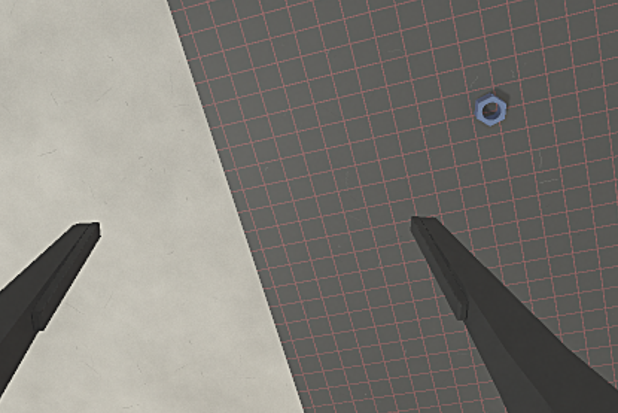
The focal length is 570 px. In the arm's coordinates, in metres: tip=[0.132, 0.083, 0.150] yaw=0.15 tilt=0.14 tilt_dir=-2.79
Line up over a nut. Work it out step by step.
Nut: pixel (496, 115)
Where the gripper would land: (301, 97)
Error right in the image ≈ 0.094 m
Error up in the image ≈ -0.005 m
Image right, in the arm's axes = (cos(yaw), sin(yaw)) = (cos(0.15), sin(0.15)) = (0.989, 0.149)
Image up, in the arm's axes = (-sin(yaw), cos(yaw)) = (-0.149, 0.989)
Move = error right × image right + error up × image up = 0.094 × (0.989, 0.149) + (-0.005) × (-0.149, 0.989) = (0.094, 0.009) m
New position = tip + move = (0.132, 0.083) + (0.094, 0.009) = (0.226, 0.092) m
Length of the move = √(0.094² + 0.009²) = 0.094 m
Lined up already (within 0.02 m)? 0.094 ≥ 0.02, so no
